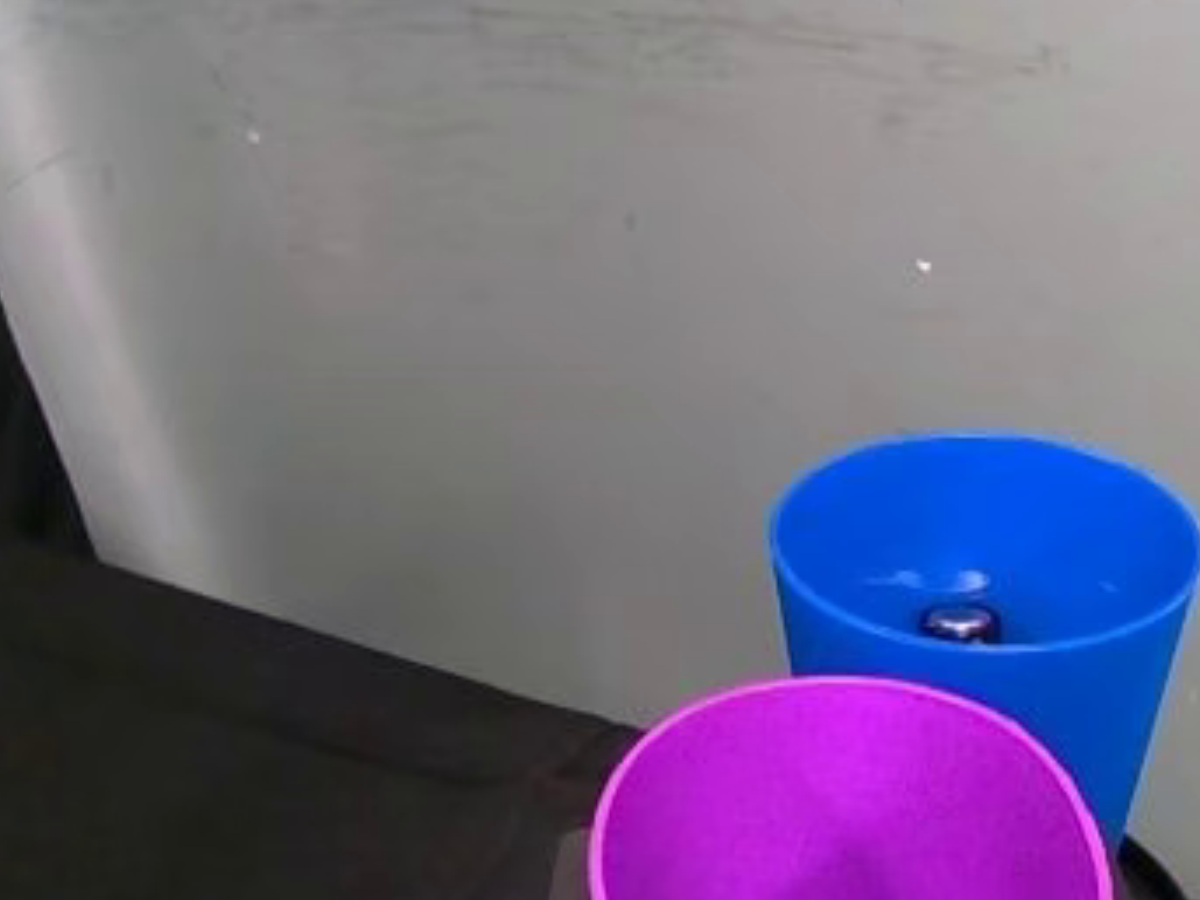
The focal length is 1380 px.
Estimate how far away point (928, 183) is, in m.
0.63
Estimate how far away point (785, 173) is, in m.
0.66
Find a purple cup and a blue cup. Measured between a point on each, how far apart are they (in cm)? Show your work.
Purple cup: pixel (848, 880), depth ≈ 15.0 cm
Blue cup: pixel (1033, 548), depth ≈ 22.9 cm
Difference across the image ≈ 4.7 cm
Depth difference = 22.9 - 15.0 = 7.9 cm
Distance = √(difference across the image² + depth difference²) = √(4.7² + 7.9²) = 9.2 cm
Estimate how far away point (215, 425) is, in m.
0.95
